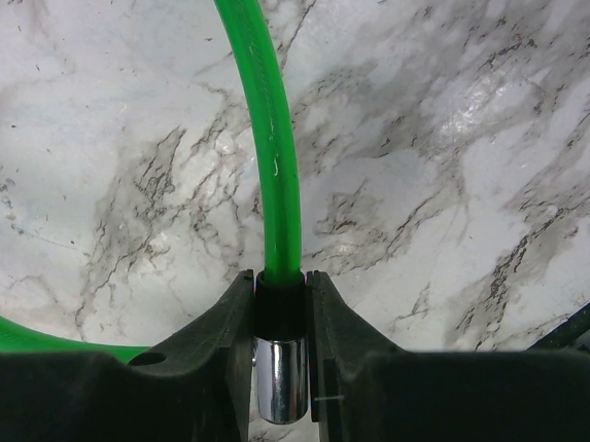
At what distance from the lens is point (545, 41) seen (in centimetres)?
15.9

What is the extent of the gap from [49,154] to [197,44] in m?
0.093

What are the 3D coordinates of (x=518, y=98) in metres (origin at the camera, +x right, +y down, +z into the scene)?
(0.094, -0.052, 0.168)

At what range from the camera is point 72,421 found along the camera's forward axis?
3.6 centimetres

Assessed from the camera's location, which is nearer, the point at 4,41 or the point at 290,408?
the point at 290,408

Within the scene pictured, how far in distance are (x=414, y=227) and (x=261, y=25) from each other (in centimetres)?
12.3

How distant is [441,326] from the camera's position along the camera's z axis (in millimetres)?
208

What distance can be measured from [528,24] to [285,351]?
0.158 m

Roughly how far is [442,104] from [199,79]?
0.107 metres

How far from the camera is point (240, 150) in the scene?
18.9cm

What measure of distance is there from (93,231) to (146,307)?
50 millimetres

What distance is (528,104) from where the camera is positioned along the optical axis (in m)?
0.168

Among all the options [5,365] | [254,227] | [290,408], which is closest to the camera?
[5,365]

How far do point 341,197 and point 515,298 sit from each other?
0.102 m

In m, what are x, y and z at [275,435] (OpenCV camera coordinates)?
(-0.012, 0.134, 0.248)

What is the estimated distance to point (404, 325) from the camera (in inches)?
8.29

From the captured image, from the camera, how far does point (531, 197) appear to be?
18.1 centimetres

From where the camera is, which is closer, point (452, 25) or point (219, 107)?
point (452, 25)

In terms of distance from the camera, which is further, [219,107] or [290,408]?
[219,107]

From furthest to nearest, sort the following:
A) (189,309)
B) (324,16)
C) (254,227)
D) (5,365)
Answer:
(189,309), (254,227), (324,16), (5,365)

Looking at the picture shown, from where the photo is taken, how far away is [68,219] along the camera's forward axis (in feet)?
0.696

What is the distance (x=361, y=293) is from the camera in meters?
0.207

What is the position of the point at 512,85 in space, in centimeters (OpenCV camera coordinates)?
(9.1, -5.7, 16.6)
